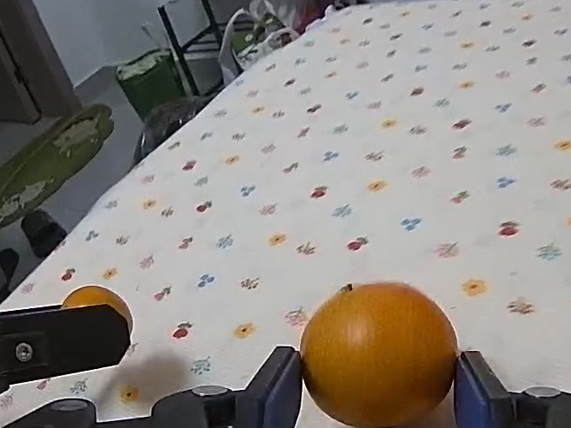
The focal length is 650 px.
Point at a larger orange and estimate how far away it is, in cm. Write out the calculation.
Pixel: (379, 349)
Edge pixels: (378, 283), (378, 427)
Apparent span = 427 - 283 = 144 px
Actual span ≈ 3.3 cm
Distance from the camera = focal length · actual span / apparent span = 650 · 3.3 / 144 = 14.9 cm
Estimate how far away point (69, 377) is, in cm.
22.2
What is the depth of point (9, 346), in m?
0.132
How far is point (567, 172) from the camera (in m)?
0.250
